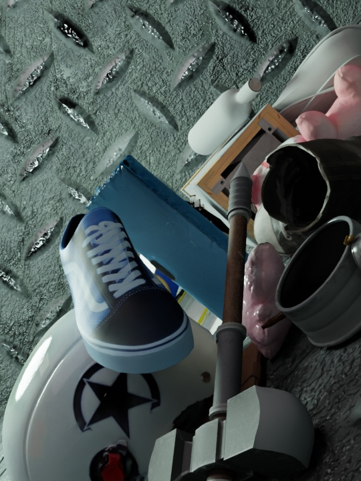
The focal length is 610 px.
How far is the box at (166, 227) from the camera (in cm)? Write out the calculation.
Edges: (93, 195), (223, 301)
Actual span across the line of sight: about 19.6 cm
Apparent span = sqrt((223 - 93)^2 + (301 - 195)^2) = 168 px
Depth = focal length * actual span / apparent span = 610 * 19.6 / 168 = 71.2 cm
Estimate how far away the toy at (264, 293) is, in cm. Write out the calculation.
Edges: (256, 245), (271, 358)
Actual span across the line of sight: about 10.6 cm
Apparent span = sqrt((271 - 256)^2 + (358 - 245)^2) = 114 px
Depth = focal length * actual span / apparent span = 610 * 10.6 / 114 = 56.7 cm
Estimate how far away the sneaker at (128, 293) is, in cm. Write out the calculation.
Edges: (70, 218), (173, 365)
Actual span across the line of sight: about 16.0 cm
Apparent span = sqrt((173 - 70)^2 + (365 - 218)^2) = 179 px
Depth = focal length * actual span / apparent span = 610 * 16.0 / 179 = 54.5 cm
